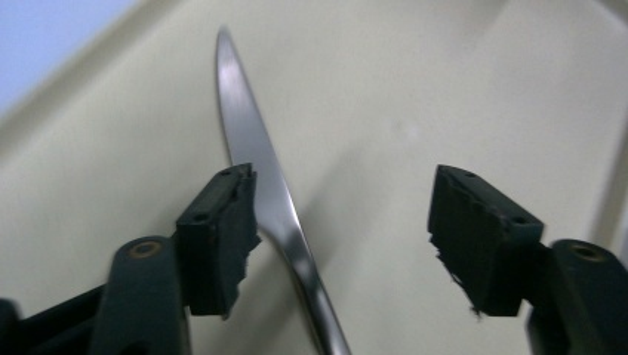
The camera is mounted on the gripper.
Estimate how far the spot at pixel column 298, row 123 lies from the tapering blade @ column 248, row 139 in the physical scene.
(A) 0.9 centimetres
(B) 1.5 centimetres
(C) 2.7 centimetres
(C) 2.7 centimetres
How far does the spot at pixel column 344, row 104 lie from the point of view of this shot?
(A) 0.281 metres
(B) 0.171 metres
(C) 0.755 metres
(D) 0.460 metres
(B) 0.171 metres
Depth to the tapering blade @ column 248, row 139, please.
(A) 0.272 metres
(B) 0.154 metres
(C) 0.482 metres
(B) 0.154 metres
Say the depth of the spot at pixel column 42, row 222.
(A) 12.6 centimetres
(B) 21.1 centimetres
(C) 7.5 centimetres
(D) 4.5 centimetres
(A) 12.6 centimetres
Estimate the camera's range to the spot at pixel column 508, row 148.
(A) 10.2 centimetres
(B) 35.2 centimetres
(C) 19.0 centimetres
(C) 19.0 centimetres
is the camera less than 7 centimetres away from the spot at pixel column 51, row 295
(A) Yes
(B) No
(B) No
